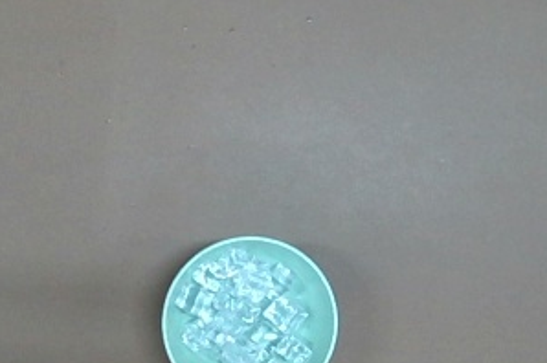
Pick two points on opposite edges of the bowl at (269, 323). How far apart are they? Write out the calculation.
True size ≈ 13.8 cm
Endpoints: (162, 323), (336, 323)
Size in pixels = 336 - 162 = 174 px
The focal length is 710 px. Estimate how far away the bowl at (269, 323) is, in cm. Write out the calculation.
Depth = focal length * true size / size in pixels = 710 * 13.8 / 174 = 56.3 cm
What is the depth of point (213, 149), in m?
0.581
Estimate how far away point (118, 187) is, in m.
0.581
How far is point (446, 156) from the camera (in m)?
0.589
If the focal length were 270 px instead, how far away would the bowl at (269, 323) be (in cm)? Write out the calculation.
Depth = focal length * true size / size in pixels = 270 * 13.8 / 174 = 21.4 cm
